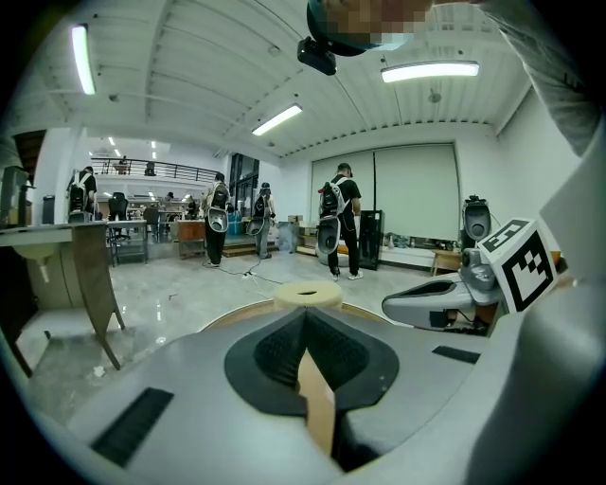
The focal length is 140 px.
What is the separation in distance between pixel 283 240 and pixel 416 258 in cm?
324.8

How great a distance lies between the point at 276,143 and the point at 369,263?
13.904 ft

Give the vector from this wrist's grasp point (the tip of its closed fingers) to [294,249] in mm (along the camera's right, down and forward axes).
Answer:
(-243, 212, 3711)

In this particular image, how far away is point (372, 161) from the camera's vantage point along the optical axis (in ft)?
9.96

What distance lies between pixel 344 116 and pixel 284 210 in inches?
123.75

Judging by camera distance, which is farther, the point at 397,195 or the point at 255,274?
the point at 397,195

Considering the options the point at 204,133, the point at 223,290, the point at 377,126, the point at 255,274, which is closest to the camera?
the point at 223,290

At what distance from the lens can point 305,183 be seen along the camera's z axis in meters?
4.08

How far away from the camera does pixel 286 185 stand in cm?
453.4

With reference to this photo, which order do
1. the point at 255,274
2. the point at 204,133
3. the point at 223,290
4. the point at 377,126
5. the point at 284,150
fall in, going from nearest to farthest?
1. the point at 223,290
2. the point at 255,274
3. the point at 377,126
4. the point at 204,133
5. the point at 284,150

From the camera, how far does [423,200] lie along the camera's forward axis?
2.44 metres

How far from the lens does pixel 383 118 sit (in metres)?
2.16

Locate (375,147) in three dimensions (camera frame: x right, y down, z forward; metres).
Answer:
(1.669, -2.155, 2.776)

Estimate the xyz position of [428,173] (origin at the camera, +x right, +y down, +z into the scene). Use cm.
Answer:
(264.6, -140.2, 229.3)

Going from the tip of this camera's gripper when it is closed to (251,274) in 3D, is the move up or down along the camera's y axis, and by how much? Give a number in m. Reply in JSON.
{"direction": "down", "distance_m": 0.449}

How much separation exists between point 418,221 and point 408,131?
1.98m

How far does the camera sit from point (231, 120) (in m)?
2.60

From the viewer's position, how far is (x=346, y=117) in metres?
2.41

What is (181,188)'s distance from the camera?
4.29 metres

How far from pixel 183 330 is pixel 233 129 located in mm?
4270

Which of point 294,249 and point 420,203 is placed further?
point 294,249

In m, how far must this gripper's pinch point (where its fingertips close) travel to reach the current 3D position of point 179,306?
1.51

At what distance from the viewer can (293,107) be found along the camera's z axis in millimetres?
1879

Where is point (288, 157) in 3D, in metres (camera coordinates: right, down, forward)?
(-0.517, -2.775, 4.418)

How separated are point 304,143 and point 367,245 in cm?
342.2

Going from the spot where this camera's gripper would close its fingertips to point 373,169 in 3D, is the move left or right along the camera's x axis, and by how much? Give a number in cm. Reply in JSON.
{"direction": "right", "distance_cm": 168.0}

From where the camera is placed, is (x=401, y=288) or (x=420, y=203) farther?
(x=420, y=203)
